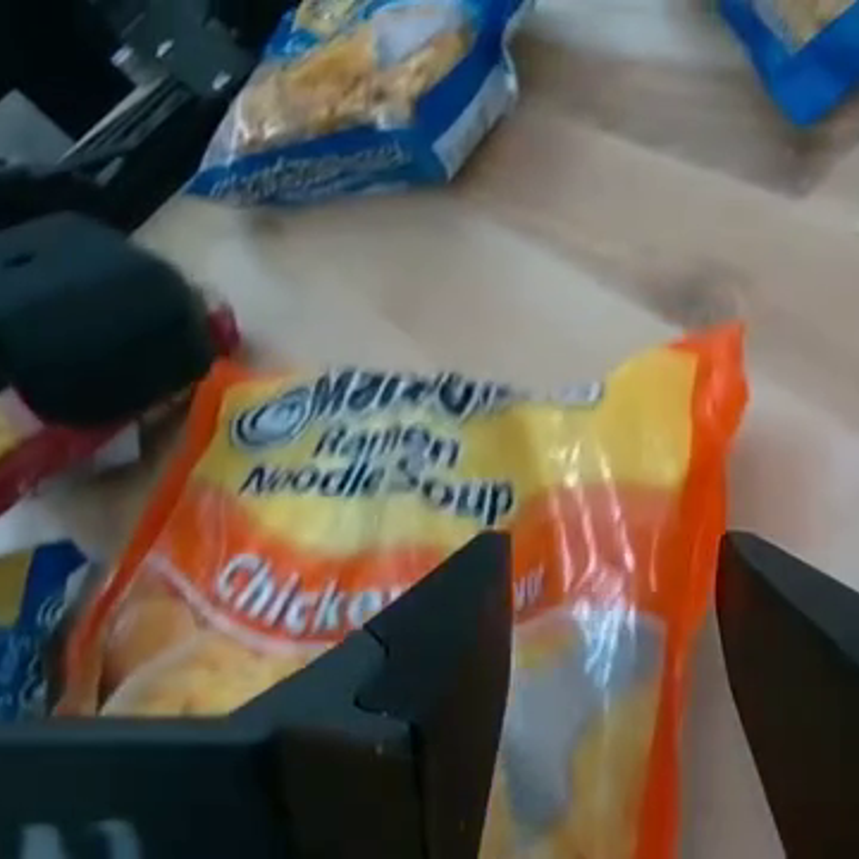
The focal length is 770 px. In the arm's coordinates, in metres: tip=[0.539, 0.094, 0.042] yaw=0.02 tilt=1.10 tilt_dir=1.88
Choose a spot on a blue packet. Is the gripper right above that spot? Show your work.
Blue packet: pixel (824, 44)
Going straight down, the gripper lands at: (712, 658)
Offset right in the picture ≈ 0.056 m
Offset up in the picture ≈ 0.134 m
Picture right, in the arm's axes = (cos(yaw), sin(yaw)) = (cos(0.02), sin(0.02)) = (1.000, 0.020)
Picture up, in the arm's axes = (-sin(yaw), cos(yaw)) = (-0.020, 1.000)
Move = offset right × picture right + offset up × picture up = 0.056 × (1.000, 0.020) + 0.134 × (-0.020, 1.000) = (0.053, 0.135) m
Target = tip + move = (0.539, 0.094) + (0.053, 0.135) = (0.592, 0.229) m
Length of the move = √(0.053² + 0.135²) = 0.145 m
Lined up (within 0.02 m)? 0.145 ≥ 0.02, so no
